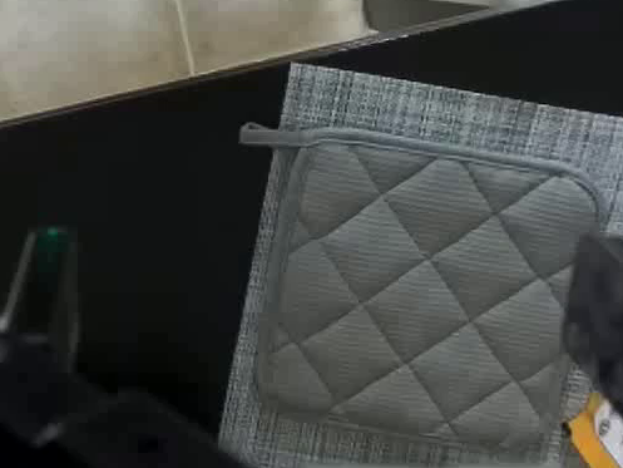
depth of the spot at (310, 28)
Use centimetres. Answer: 134.2 cm, roughly.
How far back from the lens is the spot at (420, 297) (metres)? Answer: Roughly 0.636 m from the viewpoint.
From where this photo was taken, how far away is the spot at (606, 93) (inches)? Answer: 24.4 in, roughly.
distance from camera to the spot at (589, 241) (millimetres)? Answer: It's about 167 mm away.
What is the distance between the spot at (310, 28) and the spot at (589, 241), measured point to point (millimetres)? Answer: About 1214 mm, straight-line.
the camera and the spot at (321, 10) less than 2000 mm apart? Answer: Yes
